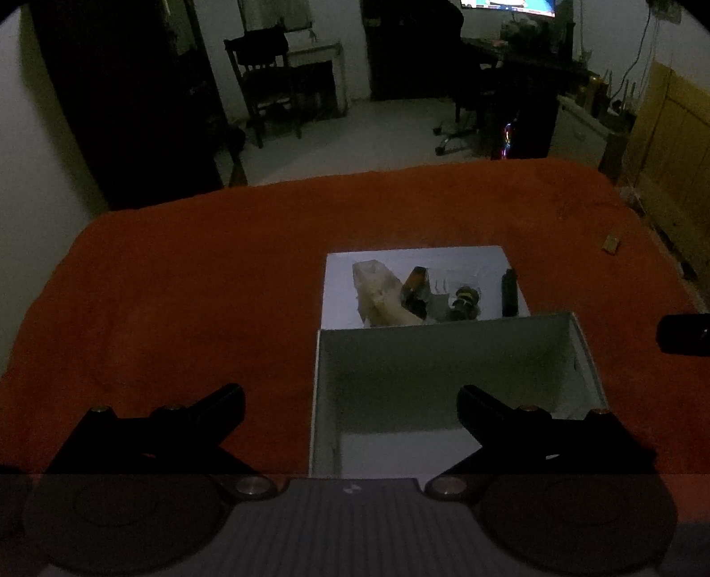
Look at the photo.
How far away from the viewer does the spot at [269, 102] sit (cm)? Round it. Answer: I'd say 223 cm.
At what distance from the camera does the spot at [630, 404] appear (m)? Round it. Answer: Around 0.39 m.
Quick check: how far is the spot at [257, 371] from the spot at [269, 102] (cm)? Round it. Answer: I get 238 cm.
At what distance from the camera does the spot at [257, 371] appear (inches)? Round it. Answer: It's 21 in away.
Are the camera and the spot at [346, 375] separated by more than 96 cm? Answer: no
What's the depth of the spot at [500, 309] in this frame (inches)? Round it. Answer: The camera is 21 in from the spot at [500, 309].
